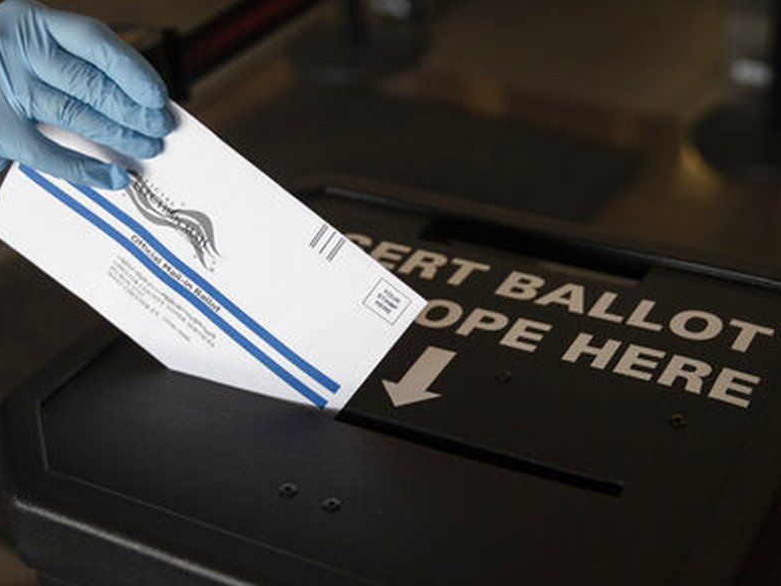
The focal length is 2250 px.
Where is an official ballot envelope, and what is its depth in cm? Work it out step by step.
Location: (213, 268)
Edges: (6, 179), (392, 345)
Span in the image = √((392 - 6)² + (345 - 179)²) = 420 px
Real span ≈ 18.3 cm
Depth = focal length · real span / span in the image = 2250 · 18.3 / 420 = 98.0 cm
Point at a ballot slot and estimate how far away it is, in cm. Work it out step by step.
Location: (489, 456)
Edges: (336, 416), (622, 489)
Span in the image = √((622 - 336)² + (489 - 416)²) = 295 px
Real span ≈ 12.6 cm
Depth = focal length · real span / span in the image = 2250 · 12.6 / 295 = 96.1 cm
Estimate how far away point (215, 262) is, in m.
0.972
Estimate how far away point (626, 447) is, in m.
0.954
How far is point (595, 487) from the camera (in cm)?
94.3
